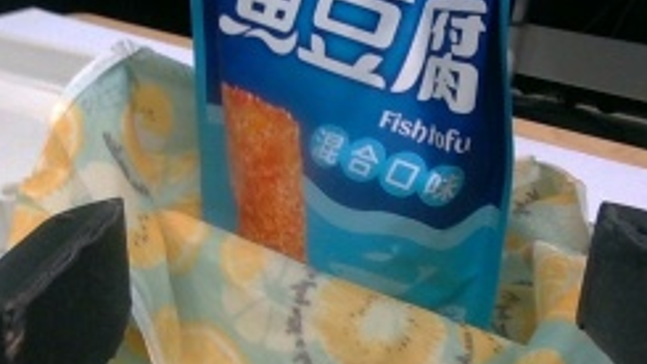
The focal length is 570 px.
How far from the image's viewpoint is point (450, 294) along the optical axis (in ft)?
0.75

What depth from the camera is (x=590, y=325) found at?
96mm

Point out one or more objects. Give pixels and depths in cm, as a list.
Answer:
- cloth [360, 352]: 19.5 cm

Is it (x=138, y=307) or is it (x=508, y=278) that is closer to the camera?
(x=138, y=307)

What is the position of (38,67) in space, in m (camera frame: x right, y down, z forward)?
(-0.250, -0.100, 0.493)

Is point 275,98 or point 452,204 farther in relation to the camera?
point 275,98

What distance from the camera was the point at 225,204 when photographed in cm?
27.8

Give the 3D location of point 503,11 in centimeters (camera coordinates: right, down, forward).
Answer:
(5.1, -4.9, 16.9)

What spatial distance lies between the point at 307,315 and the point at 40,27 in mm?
591

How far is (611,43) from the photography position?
1612 mm

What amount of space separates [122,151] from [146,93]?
5.4cm

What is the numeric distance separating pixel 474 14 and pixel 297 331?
0.384 ft

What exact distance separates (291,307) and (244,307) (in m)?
0.02

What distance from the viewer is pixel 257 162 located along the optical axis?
23.8cm

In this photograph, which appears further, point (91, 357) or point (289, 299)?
point (289, 299)

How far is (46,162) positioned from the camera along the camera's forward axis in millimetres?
217

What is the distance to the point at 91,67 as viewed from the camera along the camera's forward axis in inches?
8.99

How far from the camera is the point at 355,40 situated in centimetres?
20.6
